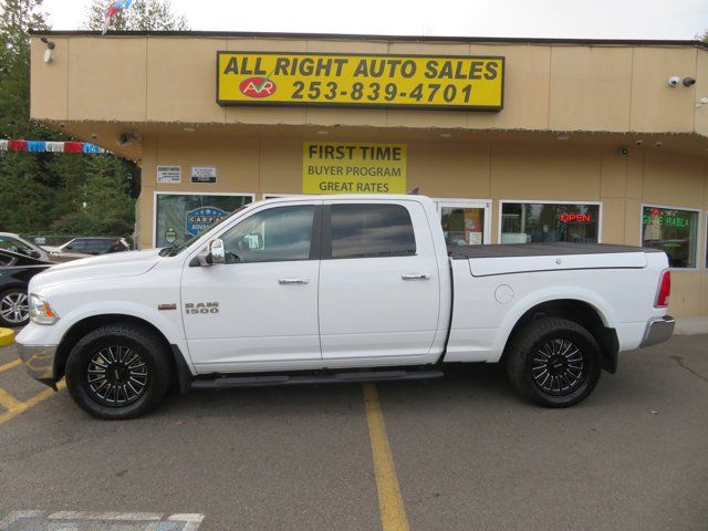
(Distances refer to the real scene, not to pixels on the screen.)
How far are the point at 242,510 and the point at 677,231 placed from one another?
10.8m

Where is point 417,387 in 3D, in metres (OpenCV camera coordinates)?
(0.68, 1.31, 5.50)

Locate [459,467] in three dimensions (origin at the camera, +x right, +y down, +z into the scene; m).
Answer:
(0.76, 1.46, 3.71)

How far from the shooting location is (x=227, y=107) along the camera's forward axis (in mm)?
8492

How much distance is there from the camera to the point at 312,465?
3.72 meters

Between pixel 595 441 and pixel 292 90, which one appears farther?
pixel 292 90

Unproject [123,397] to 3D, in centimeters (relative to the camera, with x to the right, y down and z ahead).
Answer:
(-204, 117, 454)

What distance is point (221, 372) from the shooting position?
4.57m

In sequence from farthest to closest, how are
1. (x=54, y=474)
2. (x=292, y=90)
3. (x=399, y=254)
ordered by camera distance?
(x=292, y=90) > (x=399, y=254) > (x=54, y=474)

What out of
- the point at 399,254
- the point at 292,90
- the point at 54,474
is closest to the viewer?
the point at 54,474

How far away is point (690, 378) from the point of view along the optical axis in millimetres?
5934

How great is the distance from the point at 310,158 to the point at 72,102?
4.05 metres

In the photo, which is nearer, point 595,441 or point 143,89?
point 595,441

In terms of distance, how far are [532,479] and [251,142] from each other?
7.79 metres

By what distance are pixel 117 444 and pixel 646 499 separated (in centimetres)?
382

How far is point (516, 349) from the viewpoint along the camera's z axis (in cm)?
484

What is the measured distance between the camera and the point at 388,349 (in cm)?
468

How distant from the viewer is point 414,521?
3.03 m

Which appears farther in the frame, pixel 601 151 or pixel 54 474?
pixel 601 151

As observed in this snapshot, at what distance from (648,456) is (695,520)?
3.01 ft

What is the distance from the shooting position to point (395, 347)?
15.4ft

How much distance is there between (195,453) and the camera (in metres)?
3.92

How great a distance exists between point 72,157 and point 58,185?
2890 mm
